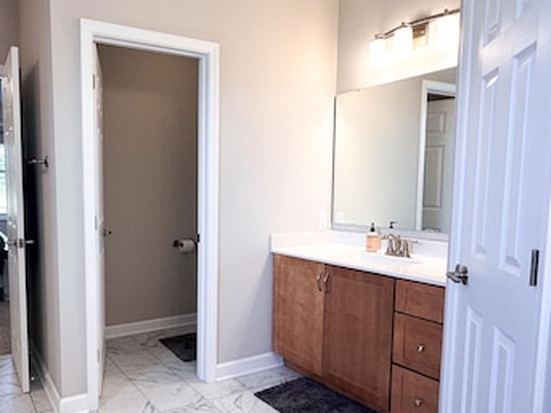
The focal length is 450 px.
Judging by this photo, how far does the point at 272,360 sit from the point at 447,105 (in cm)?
186

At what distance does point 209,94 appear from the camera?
2626 millimetres

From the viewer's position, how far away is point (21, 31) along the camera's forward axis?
2822 mm

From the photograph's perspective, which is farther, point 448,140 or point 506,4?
point 448,140

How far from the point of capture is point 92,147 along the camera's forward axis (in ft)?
7.18

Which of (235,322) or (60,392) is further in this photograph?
(235,322)

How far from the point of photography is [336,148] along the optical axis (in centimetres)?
325

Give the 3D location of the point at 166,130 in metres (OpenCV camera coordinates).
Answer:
(-0.92, -0.62, 3.64)

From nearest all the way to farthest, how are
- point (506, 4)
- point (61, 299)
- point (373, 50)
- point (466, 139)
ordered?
point (506, 4) → point (466, 139) → point (61, 299) → point (373, 50)

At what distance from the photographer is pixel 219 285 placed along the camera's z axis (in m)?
2.75

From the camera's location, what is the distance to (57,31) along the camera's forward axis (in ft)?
6.79

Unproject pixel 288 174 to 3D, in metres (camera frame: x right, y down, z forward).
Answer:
(0.05, -0.20, 3.06)

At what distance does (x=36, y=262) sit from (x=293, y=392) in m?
1.83

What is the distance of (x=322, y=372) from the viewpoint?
2.69m

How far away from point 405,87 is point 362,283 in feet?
3.99

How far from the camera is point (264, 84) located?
2896mm

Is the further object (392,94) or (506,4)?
(392,94)

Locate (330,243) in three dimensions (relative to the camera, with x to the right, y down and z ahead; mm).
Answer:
(344, 267, 3259)

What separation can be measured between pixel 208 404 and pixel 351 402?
812 mm

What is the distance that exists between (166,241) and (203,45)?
1.74 meters

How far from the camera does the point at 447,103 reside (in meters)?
2.64

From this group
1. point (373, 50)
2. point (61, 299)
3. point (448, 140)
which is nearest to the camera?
point (61, 299)

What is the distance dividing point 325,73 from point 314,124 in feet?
1.18
